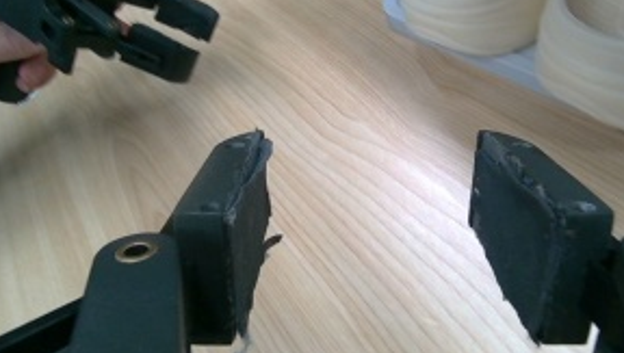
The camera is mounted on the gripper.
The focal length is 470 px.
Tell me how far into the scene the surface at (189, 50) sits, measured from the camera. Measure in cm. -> Roughly 27.0 centimeters.
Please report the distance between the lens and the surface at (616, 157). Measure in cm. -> It's roughly 21.2 centimeters from the lens.
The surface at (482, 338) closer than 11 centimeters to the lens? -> No
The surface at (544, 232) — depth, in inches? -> The camera is 2.9 inches from the surface at (544, 232).
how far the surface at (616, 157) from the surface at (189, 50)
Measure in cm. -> Roughly 22.9 centimeters in a straight line.
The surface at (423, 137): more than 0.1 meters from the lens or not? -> Yes
